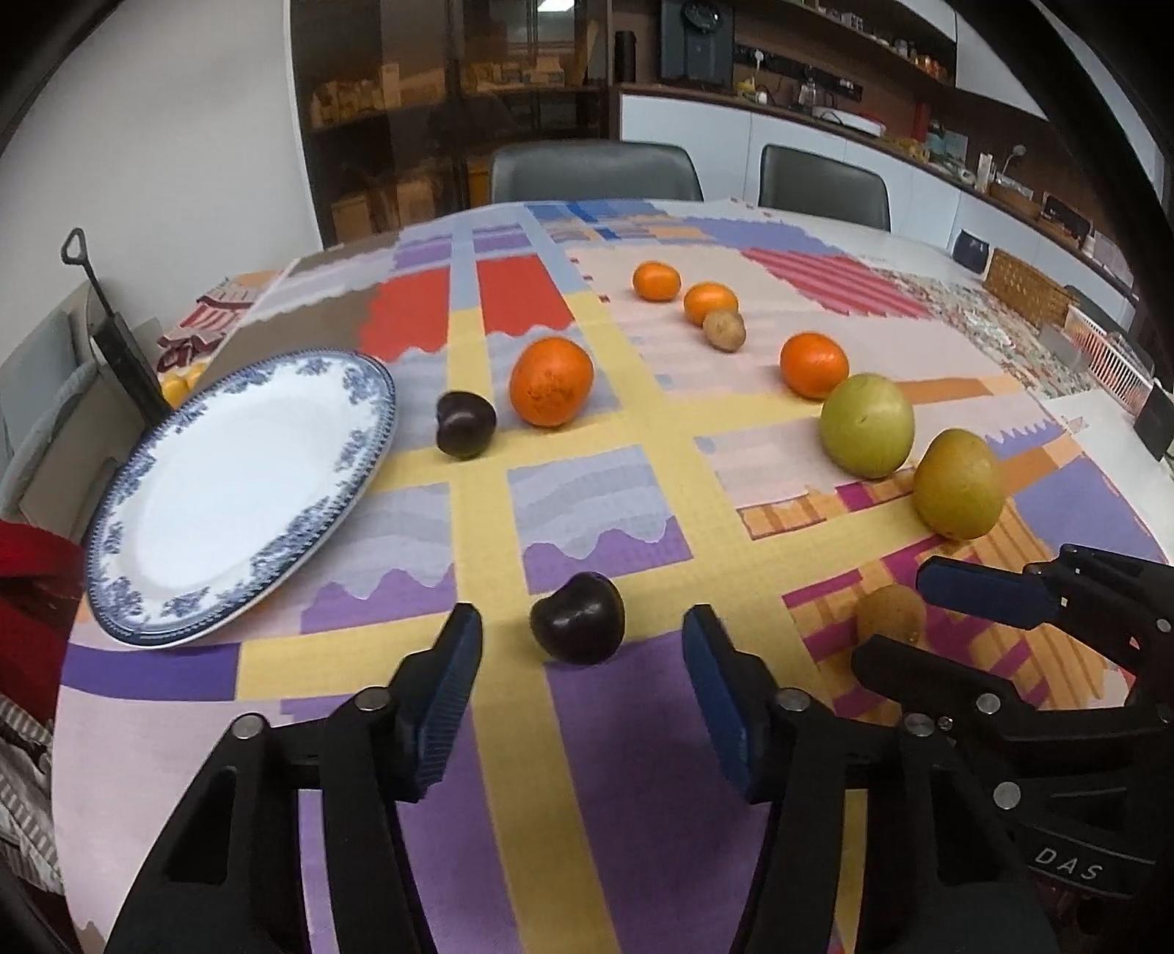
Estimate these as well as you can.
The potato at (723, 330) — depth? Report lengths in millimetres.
~247 millimetres
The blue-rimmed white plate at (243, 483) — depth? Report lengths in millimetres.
~185 millimetres
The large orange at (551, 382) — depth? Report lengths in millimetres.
~187 millimetres
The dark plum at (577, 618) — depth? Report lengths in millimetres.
~123 millimetres
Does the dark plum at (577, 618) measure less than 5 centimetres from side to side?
Yes
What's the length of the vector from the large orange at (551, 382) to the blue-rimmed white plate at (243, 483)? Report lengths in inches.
~6.6 inches
